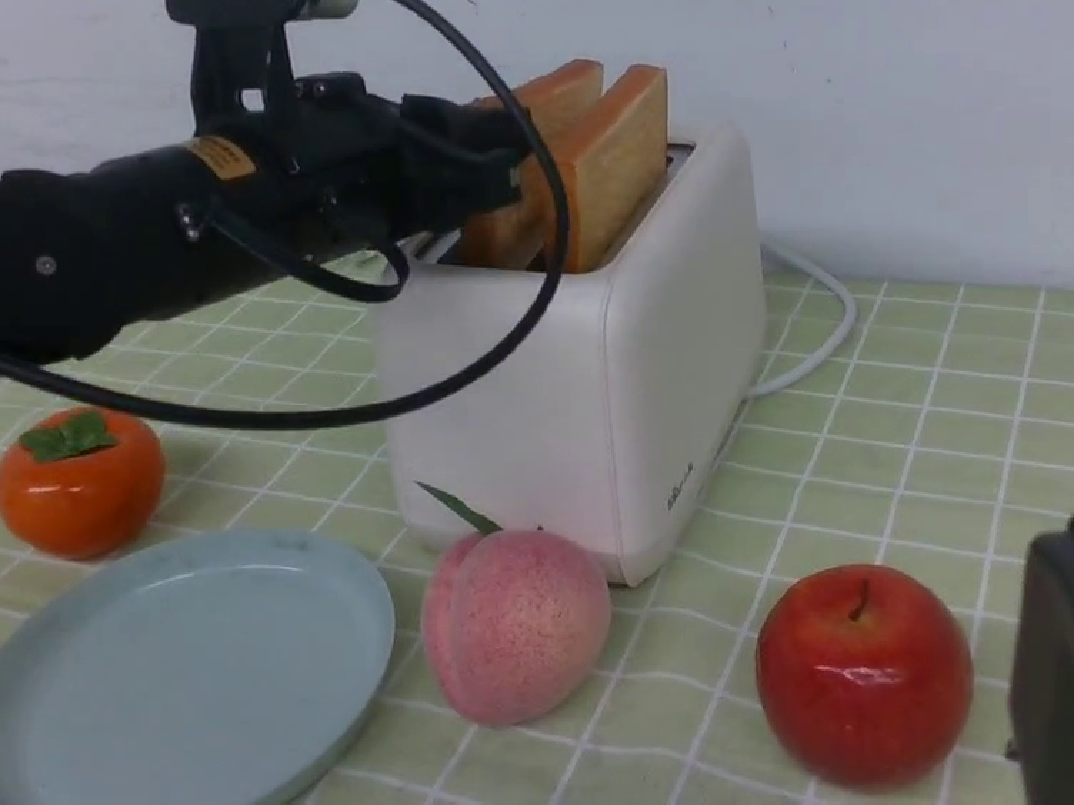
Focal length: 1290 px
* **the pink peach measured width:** 3.1 inches.
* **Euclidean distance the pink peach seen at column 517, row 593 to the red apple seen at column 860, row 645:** 5.3 inches.
